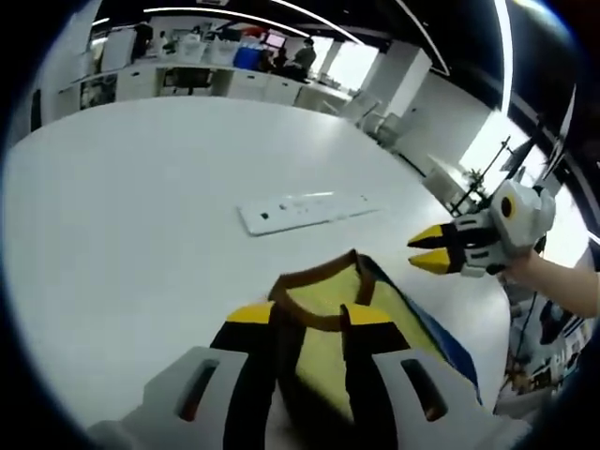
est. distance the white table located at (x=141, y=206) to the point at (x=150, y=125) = 276 mm.
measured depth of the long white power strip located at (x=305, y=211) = 301 mm.
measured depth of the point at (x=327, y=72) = 5551 mm.
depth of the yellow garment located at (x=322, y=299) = 205 mm.
